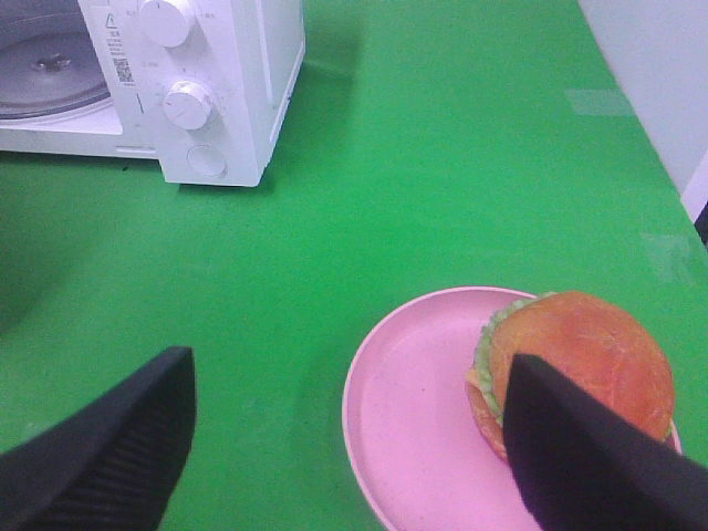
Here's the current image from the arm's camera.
Q: Does the camera see the spot at (372, 112) at a greater distance than the spot at (582, 20)?
A: No.
Q: Does the camera see the spot at (32, 374) at a greater distance than the spot at (706, 96)?
A: No.
Q: Does the camera see the spot at (210, 363) at a greater distance than the spot at (477, 207)?
A: No.
Q: What's the camera depth reading for the spot at (331, 396)? Report lengths in centimetres.
A: 38.3 centimeters.
Q: Quick check: how far is the spot at (582, 20) from the spot at (372, 112)? Report lengths in centimetres.
A: 34.8 centimeters.
